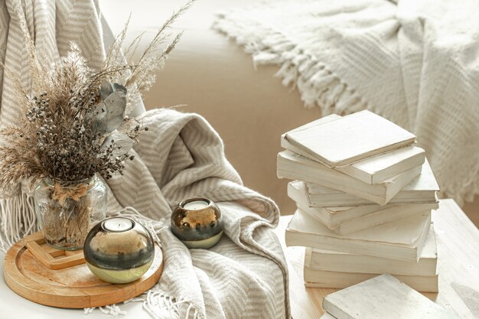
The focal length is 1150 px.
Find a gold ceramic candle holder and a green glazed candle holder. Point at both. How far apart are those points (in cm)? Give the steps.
Gold ceramic candle holder: at (197, 222), depth ≈ 159.3 cm
Green glazed candle holder: at (118, 250), depth ≈ 145.6 cm
Gap in the image plane ≈ 9.8 cm
Depth gap = 159.3 - 145.6 = 13.7 cm
Straight-line distance = sqrt(gap in the image plane^2 + depth gap^2) = sqrt(9.8^2 + 13.7^2) = 16.8 cm
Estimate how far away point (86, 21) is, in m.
1.707
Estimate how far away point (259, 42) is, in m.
2.336
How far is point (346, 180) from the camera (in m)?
1.584
